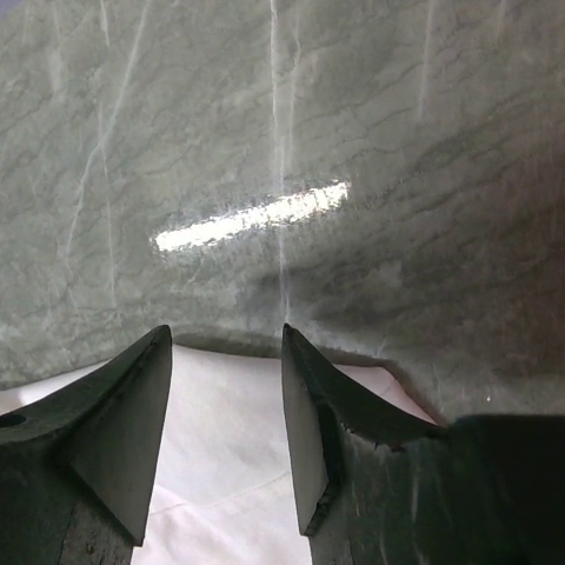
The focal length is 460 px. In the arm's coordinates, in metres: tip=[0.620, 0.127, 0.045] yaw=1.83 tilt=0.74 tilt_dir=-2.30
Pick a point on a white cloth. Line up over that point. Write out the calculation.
White cloth: at (223, 500)
Spot straight below the gripper: (256, 314)
Gap right in the picture ~ -0.009 m
Gap up in the picture ~ -0.078 m
Picture right, in the arm's axes = (cos(yaw), sin(yaw)) = (cos(1.83), sin(1.83)) = (-0.256, 0.967)
Picture up, in the arm's axes = (-sin(yaw), cos(yaw)) = (-0.967, -0.256)
Move = gap right * picture right + gap up * picture up = -0.009 * (-0.256, 0.967) + (-0.078) * (-0.967, -0.256) = (0.078, 0.011) m
Goal = tip + move = (0.620, 0.127) + (0.078, 0.011) = (0.698, 0.138) m
Length of the move = sqrt(0.078**2 + 0.011**2) = 0.079 m
Lined up already (within 0.02 m)? 0.079 >= 0.02, so no
